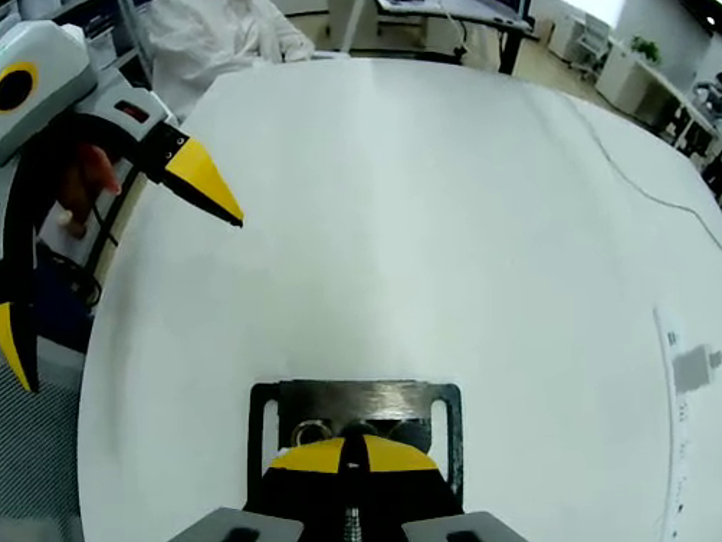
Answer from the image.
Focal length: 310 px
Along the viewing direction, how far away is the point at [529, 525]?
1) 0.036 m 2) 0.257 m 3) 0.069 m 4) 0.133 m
4)

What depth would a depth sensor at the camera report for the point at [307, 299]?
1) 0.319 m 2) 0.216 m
2)

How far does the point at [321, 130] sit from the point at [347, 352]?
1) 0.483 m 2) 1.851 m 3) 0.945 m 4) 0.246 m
4)

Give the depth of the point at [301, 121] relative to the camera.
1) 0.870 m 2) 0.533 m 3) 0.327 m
3)

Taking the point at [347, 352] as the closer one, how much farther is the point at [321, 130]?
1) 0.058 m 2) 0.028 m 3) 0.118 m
3)

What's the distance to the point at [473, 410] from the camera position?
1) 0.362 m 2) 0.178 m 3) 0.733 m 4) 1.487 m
2)

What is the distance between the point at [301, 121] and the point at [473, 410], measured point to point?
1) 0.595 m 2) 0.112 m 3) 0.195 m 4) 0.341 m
4)

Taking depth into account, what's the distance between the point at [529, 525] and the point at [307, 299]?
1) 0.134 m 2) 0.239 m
2)

